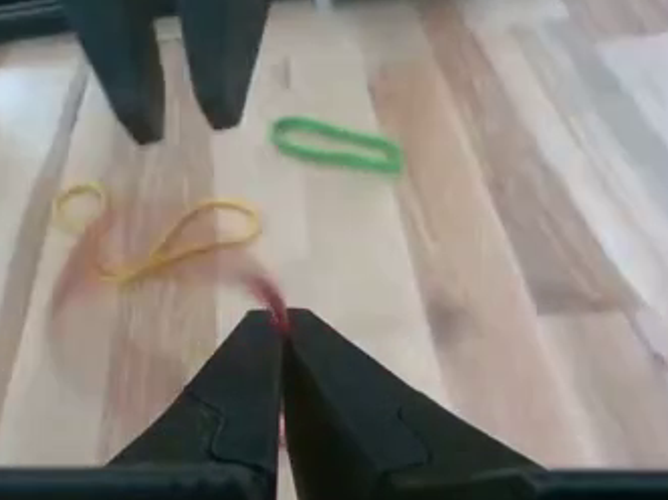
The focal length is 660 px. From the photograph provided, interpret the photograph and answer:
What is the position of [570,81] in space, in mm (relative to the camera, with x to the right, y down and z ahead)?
(127, -93, 382)

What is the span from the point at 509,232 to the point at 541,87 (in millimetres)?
113

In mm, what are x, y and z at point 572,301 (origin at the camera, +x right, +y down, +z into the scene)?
(94, 20, 286)

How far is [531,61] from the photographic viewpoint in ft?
1.304

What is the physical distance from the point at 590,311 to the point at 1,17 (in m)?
0.434

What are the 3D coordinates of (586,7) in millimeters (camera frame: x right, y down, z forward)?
(154, -152, 433)

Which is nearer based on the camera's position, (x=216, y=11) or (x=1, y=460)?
(x=216, y=11)

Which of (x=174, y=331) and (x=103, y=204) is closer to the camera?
(x=174, y=331)

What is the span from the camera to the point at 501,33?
0.419 m

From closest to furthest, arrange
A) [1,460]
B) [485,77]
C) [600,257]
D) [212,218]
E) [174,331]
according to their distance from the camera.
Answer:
[1,460] → [174,331] → [600,257] → [212,218] → [485,77]

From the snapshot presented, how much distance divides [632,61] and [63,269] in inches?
12.95

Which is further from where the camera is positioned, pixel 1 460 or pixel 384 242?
pixel 384 242

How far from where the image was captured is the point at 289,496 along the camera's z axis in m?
0.233

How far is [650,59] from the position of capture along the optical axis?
1.287 ft

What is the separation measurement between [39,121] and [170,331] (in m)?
0.196

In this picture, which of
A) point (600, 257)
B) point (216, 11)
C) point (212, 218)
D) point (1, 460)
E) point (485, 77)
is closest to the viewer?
point (216, 11)

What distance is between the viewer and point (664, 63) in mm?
390

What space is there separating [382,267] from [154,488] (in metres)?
0.268

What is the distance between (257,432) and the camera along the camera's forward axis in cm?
6.5

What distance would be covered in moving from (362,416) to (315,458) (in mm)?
16

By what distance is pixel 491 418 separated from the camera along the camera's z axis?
0.829 feet

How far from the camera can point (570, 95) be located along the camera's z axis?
0.374 metres

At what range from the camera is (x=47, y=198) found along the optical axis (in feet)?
1.113
